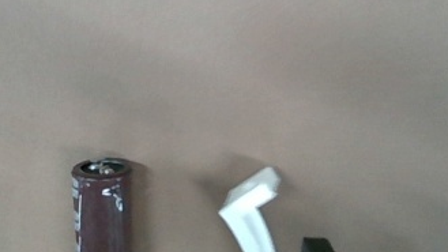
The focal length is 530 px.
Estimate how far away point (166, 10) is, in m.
0.25
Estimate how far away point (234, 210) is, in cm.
23.6
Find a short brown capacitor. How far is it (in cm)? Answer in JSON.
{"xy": [101, 181], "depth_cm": 25.4}
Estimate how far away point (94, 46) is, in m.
0.27
